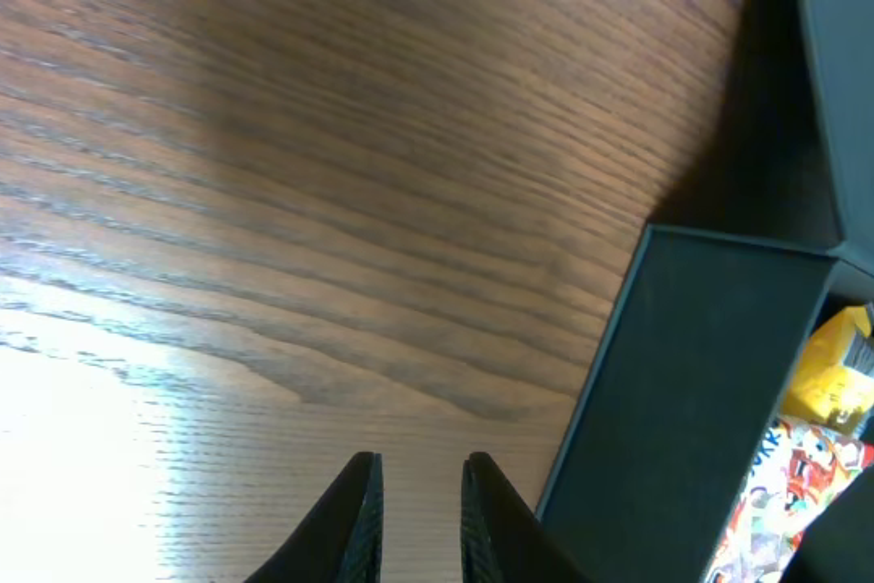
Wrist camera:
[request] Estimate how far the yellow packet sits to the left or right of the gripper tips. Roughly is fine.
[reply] right 204 millimeters
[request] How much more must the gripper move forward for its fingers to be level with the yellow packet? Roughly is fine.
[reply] 138 millimeters
